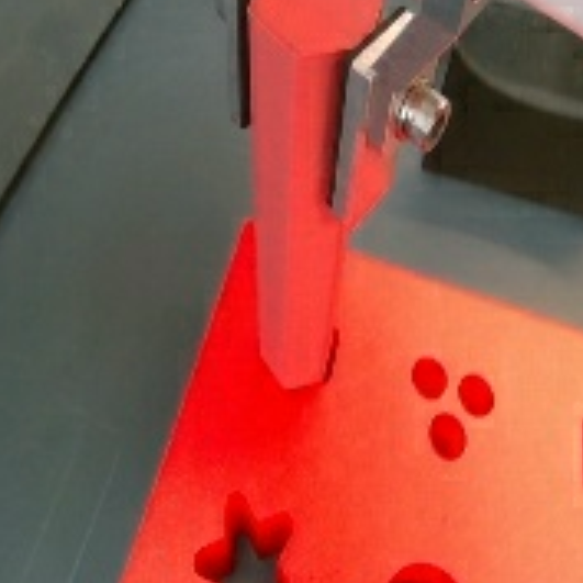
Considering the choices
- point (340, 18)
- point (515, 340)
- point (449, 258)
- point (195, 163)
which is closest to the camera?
point (340, 18)

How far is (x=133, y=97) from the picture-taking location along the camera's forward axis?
0.36 m

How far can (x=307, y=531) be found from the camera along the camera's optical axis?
0.20 meters

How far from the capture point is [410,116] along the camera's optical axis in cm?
10.8

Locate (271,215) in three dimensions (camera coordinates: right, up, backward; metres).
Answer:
(-0.006, 0.017, -0.150)

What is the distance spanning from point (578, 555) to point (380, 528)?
0.07 meters

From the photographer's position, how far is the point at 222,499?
0.20 m

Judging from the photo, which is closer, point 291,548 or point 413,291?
point 291,548

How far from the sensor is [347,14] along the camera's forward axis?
4.48 inches

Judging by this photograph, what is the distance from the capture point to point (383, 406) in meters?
0.22

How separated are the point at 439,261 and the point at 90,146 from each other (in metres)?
0.23

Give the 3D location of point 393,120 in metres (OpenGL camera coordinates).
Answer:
(0.022, 0.028, -0.111)

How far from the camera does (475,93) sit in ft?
0.95

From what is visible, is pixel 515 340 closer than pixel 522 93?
Yes

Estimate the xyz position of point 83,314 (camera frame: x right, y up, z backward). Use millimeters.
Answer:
(-117, -10, -288)

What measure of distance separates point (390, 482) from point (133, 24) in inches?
12.94

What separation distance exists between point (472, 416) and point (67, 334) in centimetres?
21.0

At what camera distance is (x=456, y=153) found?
1.057 ft

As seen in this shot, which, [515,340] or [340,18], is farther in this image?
[515,340]

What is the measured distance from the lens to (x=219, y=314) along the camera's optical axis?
0.23 meters

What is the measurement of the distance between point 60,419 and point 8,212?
118 millimetres

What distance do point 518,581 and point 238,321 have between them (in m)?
0.13

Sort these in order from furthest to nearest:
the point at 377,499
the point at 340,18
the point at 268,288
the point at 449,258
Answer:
the point at 449,258 → the point at 377,499 → the point at 268,288 → the point at 340,18
